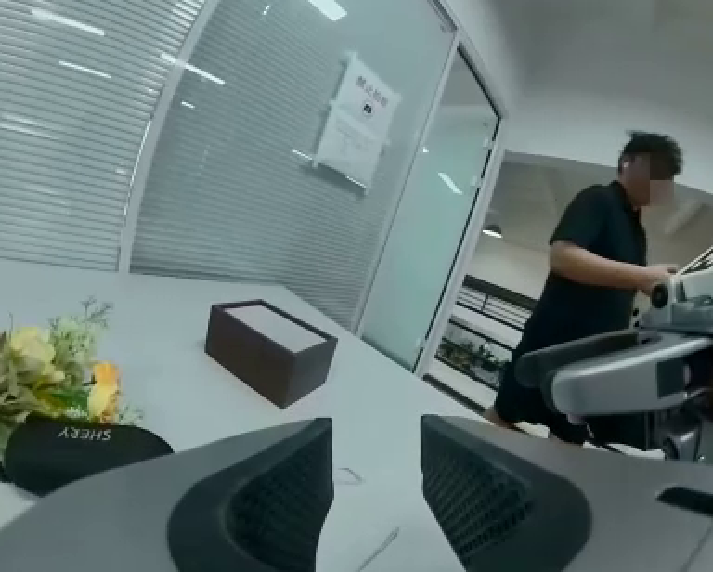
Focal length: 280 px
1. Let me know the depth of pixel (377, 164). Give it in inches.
48.9 inches
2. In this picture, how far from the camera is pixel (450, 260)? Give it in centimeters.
217.2 centimeters
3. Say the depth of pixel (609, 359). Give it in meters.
0.116 meters
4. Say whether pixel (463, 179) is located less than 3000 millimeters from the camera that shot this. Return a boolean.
true
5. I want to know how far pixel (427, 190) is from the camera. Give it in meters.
1.692 meters
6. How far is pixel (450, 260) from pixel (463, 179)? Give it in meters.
0.650 meters
